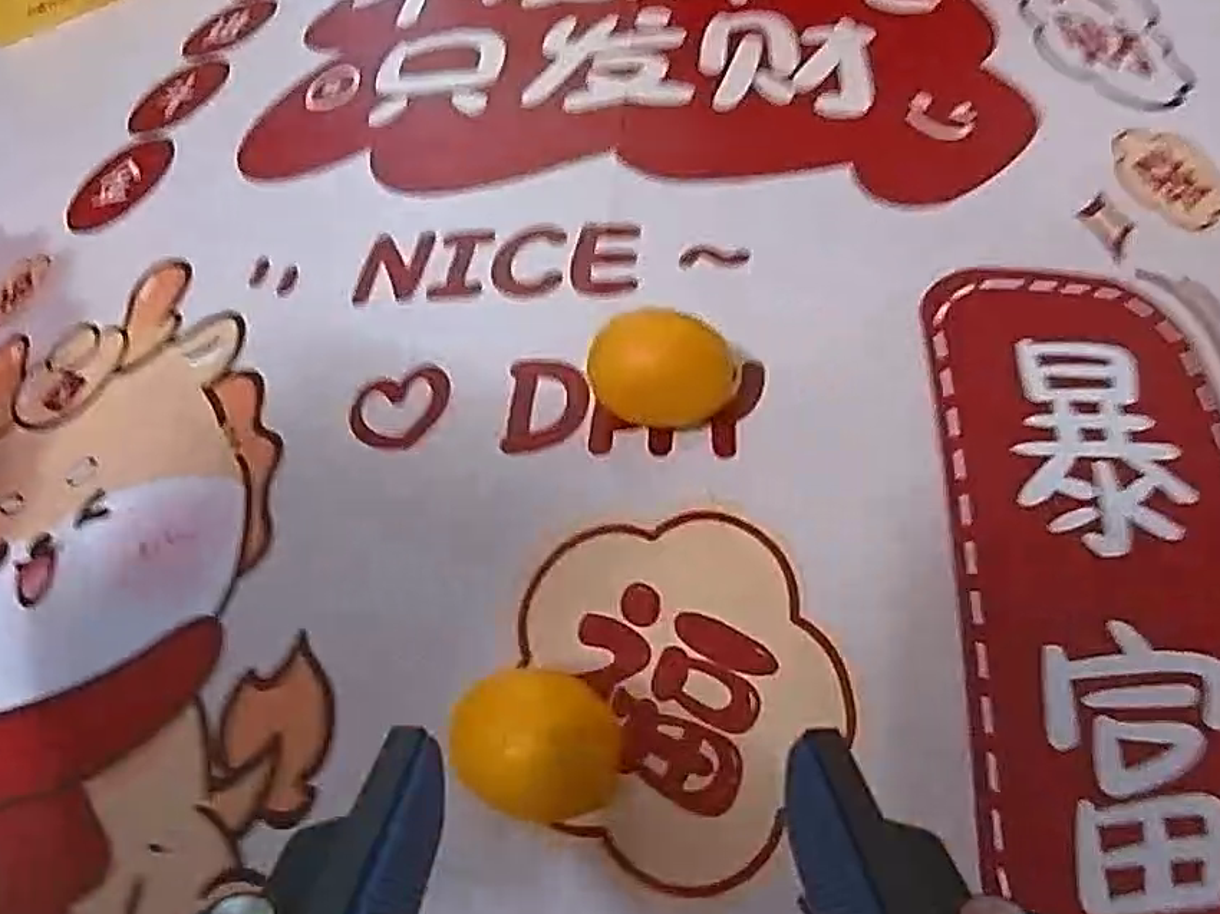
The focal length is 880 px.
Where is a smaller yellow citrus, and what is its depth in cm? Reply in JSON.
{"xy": [534, 739], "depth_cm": 16.6}
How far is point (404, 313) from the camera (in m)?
0.263
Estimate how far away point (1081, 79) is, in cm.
29.7
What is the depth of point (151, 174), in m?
0.329
